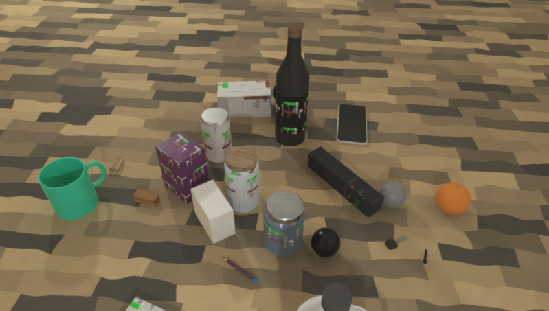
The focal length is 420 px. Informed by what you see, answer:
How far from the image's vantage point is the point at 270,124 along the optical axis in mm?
1125

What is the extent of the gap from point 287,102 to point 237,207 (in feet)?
0.88

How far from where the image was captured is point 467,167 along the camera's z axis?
1.01 metres

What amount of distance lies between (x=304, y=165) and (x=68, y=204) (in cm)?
51.8

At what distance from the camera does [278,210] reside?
0.76 metres

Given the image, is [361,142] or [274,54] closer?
[361,142]

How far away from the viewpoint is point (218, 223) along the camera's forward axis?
2.676ft

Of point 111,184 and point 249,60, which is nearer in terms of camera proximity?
point 111,184

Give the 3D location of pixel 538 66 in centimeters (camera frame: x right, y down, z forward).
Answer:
(84.7, -28.5, 135.5)

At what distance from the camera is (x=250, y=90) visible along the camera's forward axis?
1118mm

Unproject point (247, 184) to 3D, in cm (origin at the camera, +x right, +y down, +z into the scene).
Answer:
(-5.3, 5.7, 84.2)

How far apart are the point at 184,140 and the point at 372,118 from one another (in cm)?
53.0

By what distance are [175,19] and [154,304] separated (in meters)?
1.13

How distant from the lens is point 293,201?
30.57 inches

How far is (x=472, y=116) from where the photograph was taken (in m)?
1.16

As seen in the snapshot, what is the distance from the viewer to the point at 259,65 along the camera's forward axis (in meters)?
1.34
